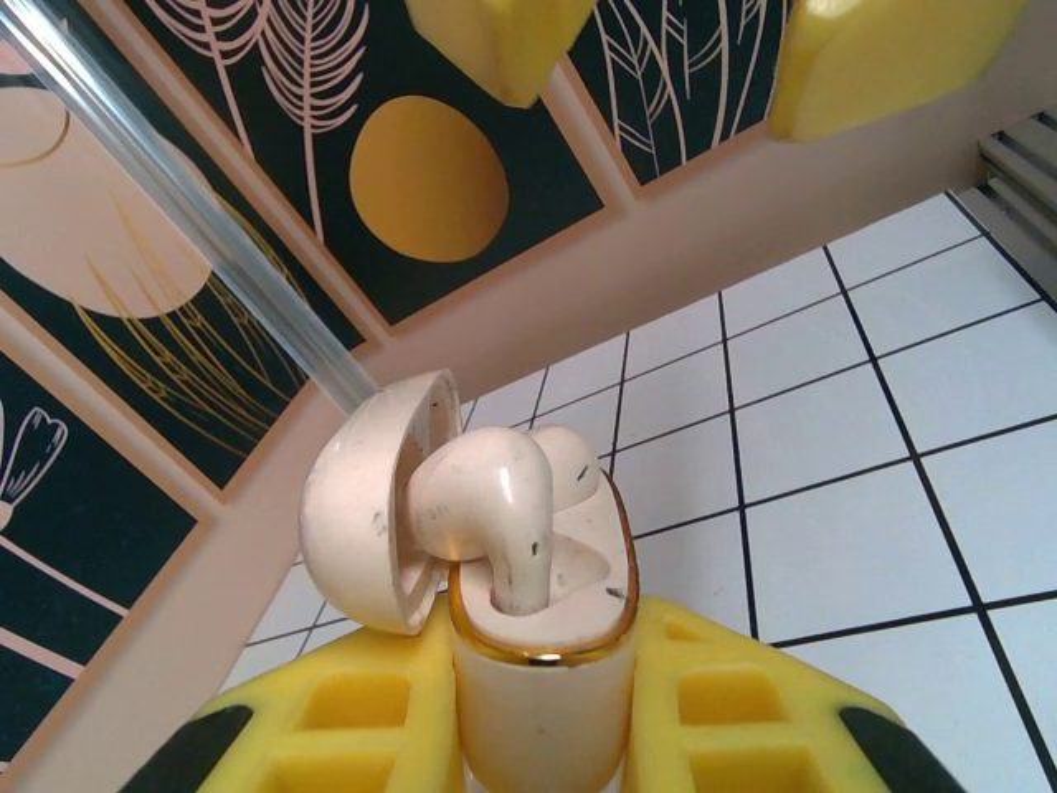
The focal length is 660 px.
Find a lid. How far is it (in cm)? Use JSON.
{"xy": [369, 569], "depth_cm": 6.7}
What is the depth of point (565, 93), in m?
0.621
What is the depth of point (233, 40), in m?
0.651
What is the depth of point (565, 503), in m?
0.088
